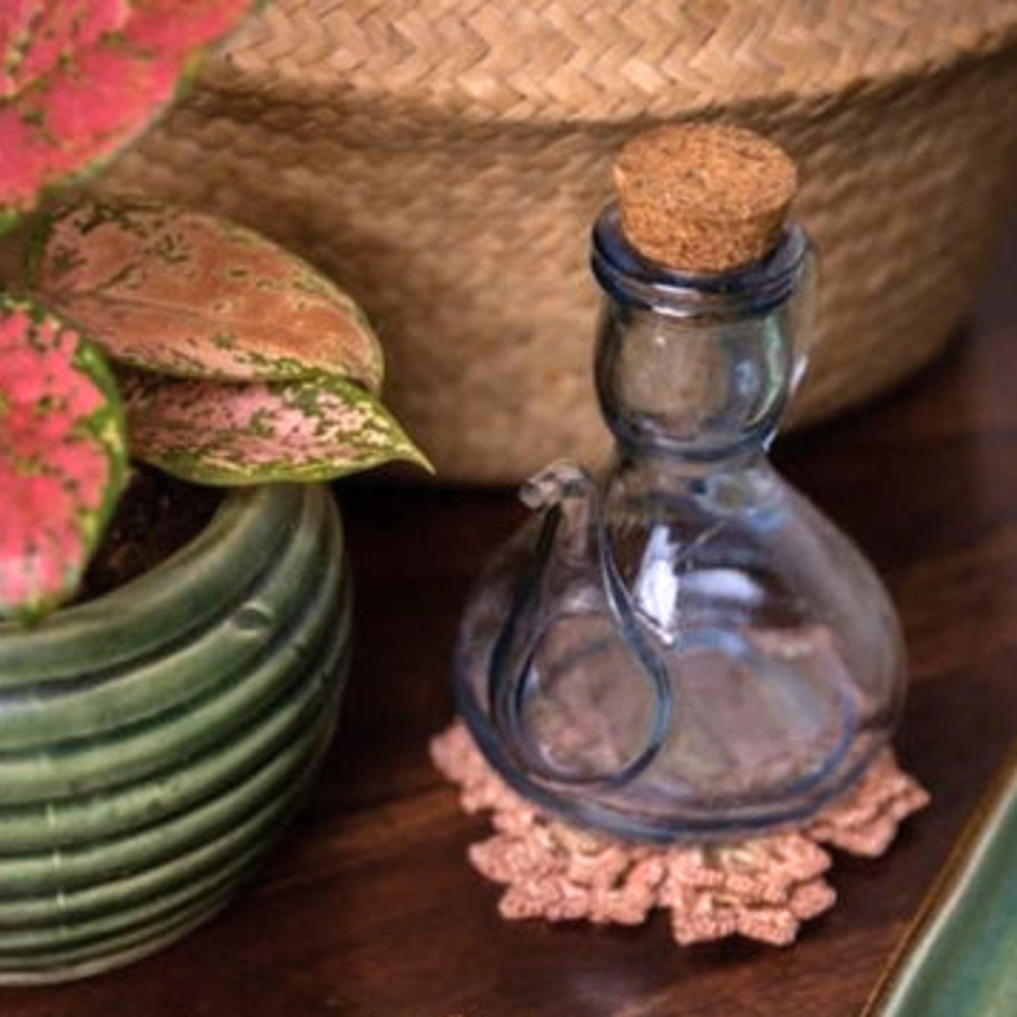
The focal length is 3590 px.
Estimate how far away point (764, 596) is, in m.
0.843
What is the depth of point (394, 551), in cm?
90.8
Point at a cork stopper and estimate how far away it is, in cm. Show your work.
Location: (705, 195)
Opposite edges: (616, 192), (793, 197)
Size in the image = √((793 − 616)² + (197 − 192)²) = 177 px
Real size ≈ 3.7 cm
Distance from the camera = focal length × real size ÷ size in the image = 3590 × 3.7 ÷ 177 = 75.0 cm
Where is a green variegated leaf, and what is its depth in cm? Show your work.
Location: (197, 297)
Opposite edges: (35, 246), (380, 354)
Size in the image = √((380 − 35)² + (354 − 246)²) = 362 px
Real size ≈ 7.6 cm
Distance from the camera = focal length × real size ÷ size in the image = 3590 × 7.6 ÷ 362 = 75.4 cm
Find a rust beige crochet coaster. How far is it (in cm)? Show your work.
Location: (670, 873)
Opposite edges: (471, 850), (875, 856)
Size in the image = √((875 − 471)² + (856 − 850)²) = 404 px
Real size ≈ 9.2 cm
Distance from the camera = focal length × real size ÷ size in the image = 3590 × 9.2 ÷ 404 = 81.8 cm
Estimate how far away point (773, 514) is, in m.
0.828
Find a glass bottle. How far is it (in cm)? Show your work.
Location: (685, 542)
Opposite edges: (668, 838), (707, 126)
Size in the image = √((707 − 668)² + (838 − 126)²) = 713 px
Real size ≈ 16.4 cm
Distance from the camera = focal length × real size ÷ size in the image = 3590 × 16.4 ÷ 713 = 82.6 cm
